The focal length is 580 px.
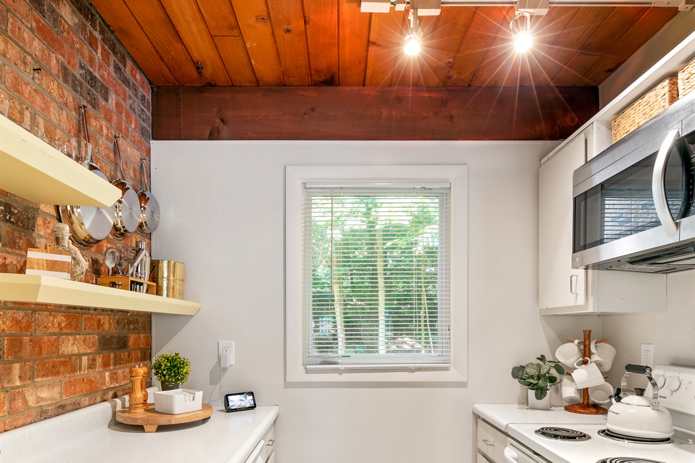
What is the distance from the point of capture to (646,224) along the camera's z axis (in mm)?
1714

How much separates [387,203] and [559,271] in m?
0.88

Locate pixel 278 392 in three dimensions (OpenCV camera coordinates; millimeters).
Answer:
(-335, 777, 2789)

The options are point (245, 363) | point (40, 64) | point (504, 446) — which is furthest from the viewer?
point (245, 363)

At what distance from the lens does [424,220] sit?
292 centimetres

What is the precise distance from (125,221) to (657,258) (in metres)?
1.98

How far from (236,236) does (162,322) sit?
1.79 feet

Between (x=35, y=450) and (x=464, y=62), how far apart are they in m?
2.25

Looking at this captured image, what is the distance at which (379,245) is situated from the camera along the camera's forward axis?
2.90 meters

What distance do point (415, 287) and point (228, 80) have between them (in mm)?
1391

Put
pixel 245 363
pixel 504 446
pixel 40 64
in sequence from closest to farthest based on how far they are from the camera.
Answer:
pixel 40 64 → pixel 504 446 → pixel 245 363

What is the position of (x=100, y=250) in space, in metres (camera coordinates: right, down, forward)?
(-0.95, 0.07, 2.23)

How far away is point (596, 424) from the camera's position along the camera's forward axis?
7.61 feet

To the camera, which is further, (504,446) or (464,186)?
(464,186)

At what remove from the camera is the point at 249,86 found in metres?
2.93

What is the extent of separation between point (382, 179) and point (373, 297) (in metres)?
0.60

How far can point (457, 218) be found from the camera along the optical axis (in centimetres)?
287

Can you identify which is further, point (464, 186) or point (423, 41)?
point (464, 186)

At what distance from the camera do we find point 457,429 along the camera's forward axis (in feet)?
9.18

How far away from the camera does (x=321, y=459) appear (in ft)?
9.11

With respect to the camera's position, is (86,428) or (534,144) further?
(534,144)

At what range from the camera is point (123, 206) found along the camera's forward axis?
2.36 m

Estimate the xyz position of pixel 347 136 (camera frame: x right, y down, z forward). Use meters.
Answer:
(0.00, -0.48, 2.92)
